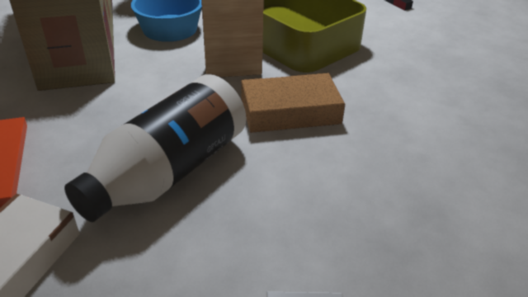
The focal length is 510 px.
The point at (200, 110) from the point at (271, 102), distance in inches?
3.2 inches
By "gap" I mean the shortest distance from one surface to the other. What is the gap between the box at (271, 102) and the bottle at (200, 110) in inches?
0.6 inches
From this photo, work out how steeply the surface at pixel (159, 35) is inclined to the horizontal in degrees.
74°
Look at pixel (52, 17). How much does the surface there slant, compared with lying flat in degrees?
90°
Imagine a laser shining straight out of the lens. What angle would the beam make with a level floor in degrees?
39°
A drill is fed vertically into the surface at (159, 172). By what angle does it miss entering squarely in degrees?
73°
